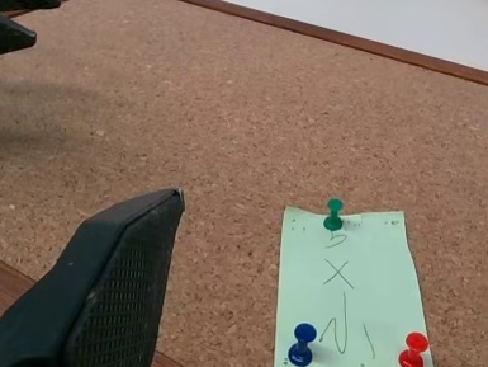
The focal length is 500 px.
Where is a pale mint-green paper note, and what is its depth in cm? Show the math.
Location: (347, 282)
Edge pixels: (279, 294), (419, 300)
Span in pixels = √((419 - 279)² + (300 - 294)²) = 140 px
True span ≈ 5.0 cm
Depth = focal length · true span / span in pixels = 500 · 5.0 / 140 = 17.9 cm
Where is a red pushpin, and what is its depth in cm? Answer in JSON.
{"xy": [412, 361], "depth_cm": 15.9}
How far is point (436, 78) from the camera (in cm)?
33.9
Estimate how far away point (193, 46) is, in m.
0.346
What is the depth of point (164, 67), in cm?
31.4
